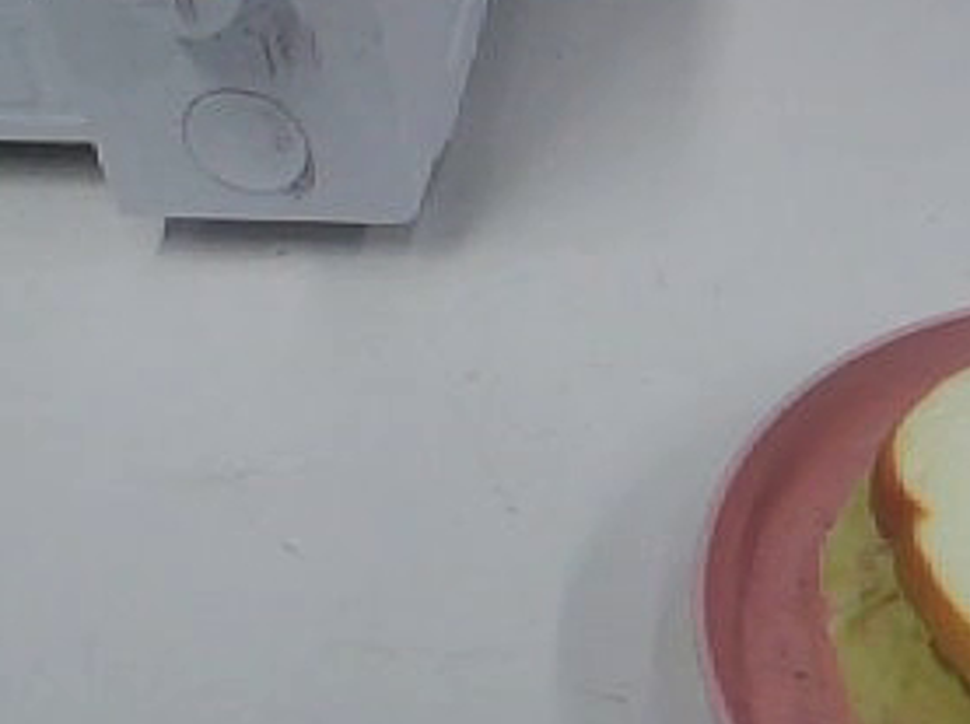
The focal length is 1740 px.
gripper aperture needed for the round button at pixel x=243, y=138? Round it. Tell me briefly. Just about 3 centimetres.
